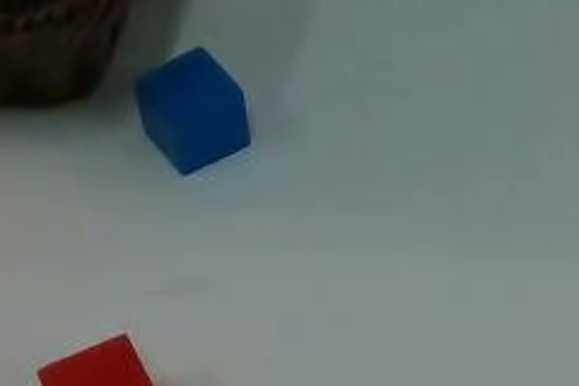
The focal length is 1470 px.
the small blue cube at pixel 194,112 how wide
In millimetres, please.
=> 39
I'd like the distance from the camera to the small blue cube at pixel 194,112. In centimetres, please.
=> 51.7
